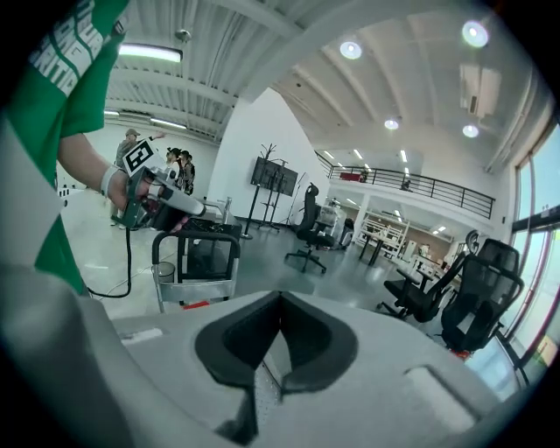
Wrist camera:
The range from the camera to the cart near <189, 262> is 1.12 meters.
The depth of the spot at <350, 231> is 3.62 meters.
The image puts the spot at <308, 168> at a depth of 3.93 meters.
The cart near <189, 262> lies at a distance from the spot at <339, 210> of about 3.21 meters.
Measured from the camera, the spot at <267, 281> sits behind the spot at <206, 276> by 0.30 meters.
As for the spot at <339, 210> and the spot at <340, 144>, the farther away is the spot at <340, 144>.
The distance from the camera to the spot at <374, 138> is 4.82 meters.
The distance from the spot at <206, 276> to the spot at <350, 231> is 3.74 meters.
